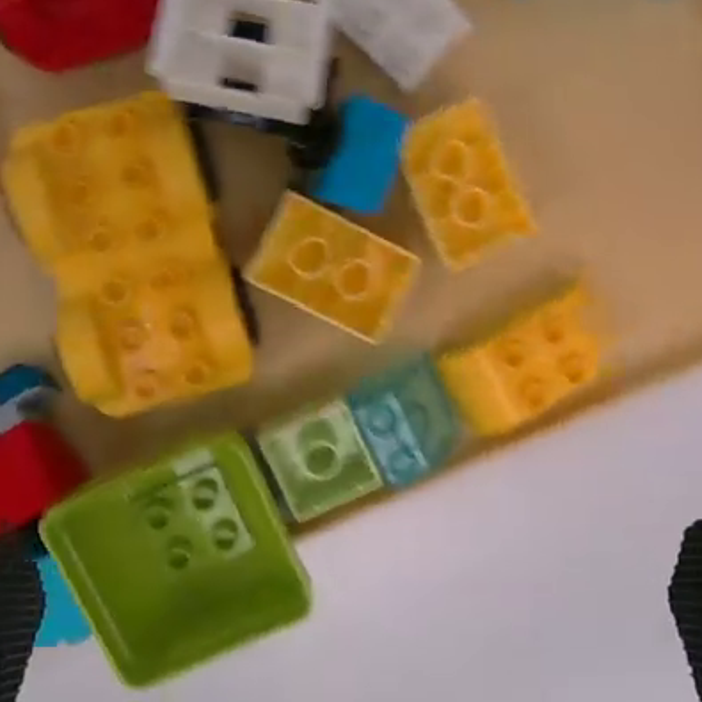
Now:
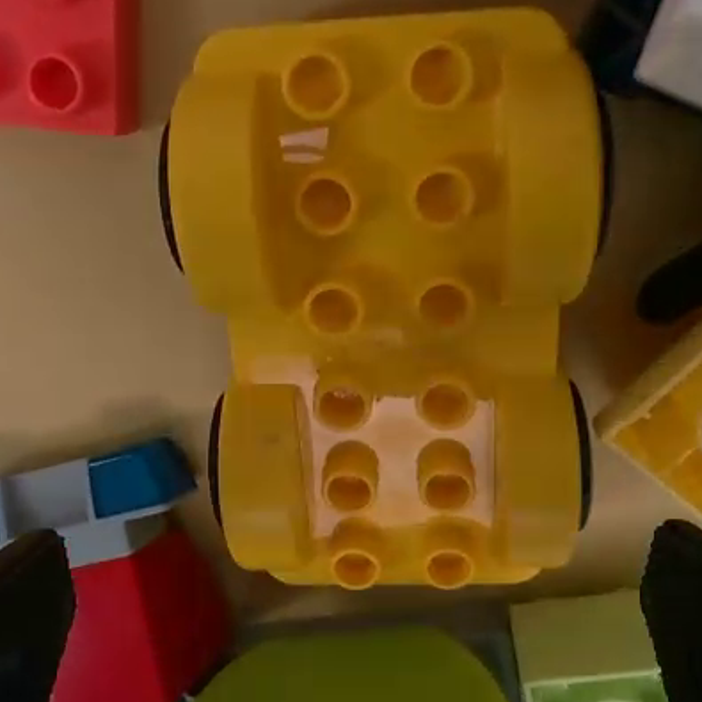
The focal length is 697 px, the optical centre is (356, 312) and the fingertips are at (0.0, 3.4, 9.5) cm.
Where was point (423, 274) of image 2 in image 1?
[136, 217]
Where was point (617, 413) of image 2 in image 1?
[252, 267]
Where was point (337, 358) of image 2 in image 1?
[108, 271]
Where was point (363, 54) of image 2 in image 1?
[84, 122]
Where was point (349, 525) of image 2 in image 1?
[138, 366]
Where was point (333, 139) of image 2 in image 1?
[77, 164]
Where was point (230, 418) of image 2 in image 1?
[61, 318]
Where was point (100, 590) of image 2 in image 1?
[6, 446]
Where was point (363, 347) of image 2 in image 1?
[120, 263]
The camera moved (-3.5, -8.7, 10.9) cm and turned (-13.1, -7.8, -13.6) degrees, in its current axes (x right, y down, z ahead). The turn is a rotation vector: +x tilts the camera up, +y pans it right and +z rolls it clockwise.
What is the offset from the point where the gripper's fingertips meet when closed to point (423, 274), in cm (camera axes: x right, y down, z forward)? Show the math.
In image 1: (136, 217)
Lens distortion: small
Without the rotation = (136, 217) rotated by (13.1, 7.8, 13.6) degrees = (274, 13)
Parallax in y = 13 - 274 = -261 px
Pixels from centre = 13 - 312 = -299 px
Depth = (focal length * move down - pixels from centre * move ahead) / parallax = (697 * (-8.7) - (-299) * 10.9) / (-261) = (-6063.9 - (-3259.1)) / (-261) = -2804.8 / (-261) = 10.7 cm
Right of the camera = (x - centre x) * depth / focal length = (423 - 356) * 10.7 / 697 = 1.0 cm
Down from the camera = (y - centre y) * depth / focal length = (274 - 312) * 10.7 / 697 = -0.6 cm
Offset = (right, down, depth) - fingertips = (1.0, -0.6, 10.7) - (0.0, 3.4, 9.5) = (1.0, -4.0, 1.2) cm
Would the fingertips close on that exact spot? no
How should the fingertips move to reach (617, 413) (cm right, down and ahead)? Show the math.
In image 1: (252, 267)
Lens distortion: small
Without the rotation = (252, 267) rotated by (13.1, 7.8, 13.6) degrees = (378, 91)
Parallax in y = 91 - 413 = -322 px
Pixels from centre = 91 - 312 = -221 px
Depth = (focal length * move down - pixels from centre * move ahead) / parallax = (697 * (-8.7) - (-221) * 10.9) / (-322) = (-6063.9 - (-2408.9)) / (-322) = -3655 / (-322) = 11.4 cm
Right of the camera = (x - centre x) * depth / focal length = (617 - 356) * 11.4 / 697 = 4.3 cm
Down from the camera = (y - centre y) * depth / focal length = (413 - 312) * 11.4 / 697 = 1.7 cm
Offset = (right, down, depth) - fingertips = (4.3, 1.7, 11.4) - (0.0, 3.4, 9.5) = (4.3, -1.7, 1.9) cm
Would the fingertips close on that exact spot? no
